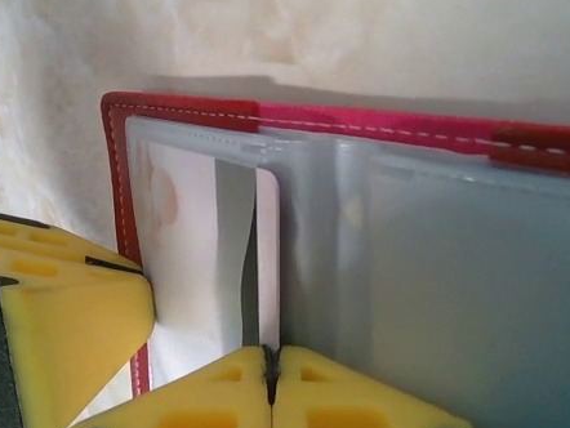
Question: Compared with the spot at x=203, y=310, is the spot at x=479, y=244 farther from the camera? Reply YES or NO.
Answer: NO

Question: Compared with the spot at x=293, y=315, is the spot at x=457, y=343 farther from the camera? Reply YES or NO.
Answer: NO

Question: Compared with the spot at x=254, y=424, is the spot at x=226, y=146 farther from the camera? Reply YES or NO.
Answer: YES

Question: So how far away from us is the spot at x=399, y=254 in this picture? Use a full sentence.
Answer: In this image, the depth of the spot at x=399, y=254 is roughly 7.3 cm.

